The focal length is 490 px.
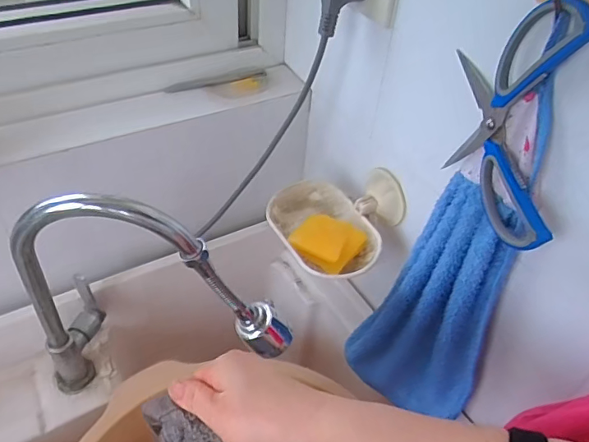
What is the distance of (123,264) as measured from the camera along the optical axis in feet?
2.006

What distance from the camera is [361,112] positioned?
546 millimetres

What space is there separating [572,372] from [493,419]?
15.2cm

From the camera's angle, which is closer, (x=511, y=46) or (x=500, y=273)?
(x=511, y=46)

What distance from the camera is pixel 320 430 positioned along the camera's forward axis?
298 millimetres

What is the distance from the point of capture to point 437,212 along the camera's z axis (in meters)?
0.447

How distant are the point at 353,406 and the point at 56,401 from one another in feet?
1.345

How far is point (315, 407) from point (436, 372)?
26.7 cm

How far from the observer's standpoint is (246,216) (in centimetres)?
70.6

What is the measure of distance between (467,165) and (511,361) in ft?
0.668

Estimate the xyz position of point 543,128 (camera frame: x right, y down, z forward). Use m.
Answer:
(0.177, -0.066, 0.348)

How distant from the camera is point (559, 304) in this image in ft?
1.320

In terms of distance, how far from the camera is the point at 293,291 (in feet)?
2.324

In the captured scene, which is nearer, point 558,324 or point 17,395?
point 558,324

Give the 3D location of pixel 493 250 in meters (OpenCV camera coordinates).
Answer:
(0.170, 0.025, 0.416)

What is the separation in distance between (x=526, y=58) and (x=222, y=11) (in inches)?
14.21

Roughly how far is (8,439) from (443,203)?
1.694ft

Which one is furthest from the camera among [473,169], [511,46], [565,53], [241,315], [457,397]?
[457,397]

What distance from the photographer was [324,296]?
68.7 cm

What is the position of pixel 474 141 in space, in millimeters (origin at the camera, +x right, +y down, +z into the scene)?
(145, -64, 395)

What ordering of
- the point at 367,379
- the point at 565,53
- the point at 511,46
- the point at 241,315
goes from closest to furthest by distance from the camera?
the point at 565,53, the point at 511,46, the point at 241,315, the point at 367,379

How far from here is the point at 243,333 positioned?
0.490 m

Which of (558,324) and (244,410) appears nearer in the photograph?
(244,410)
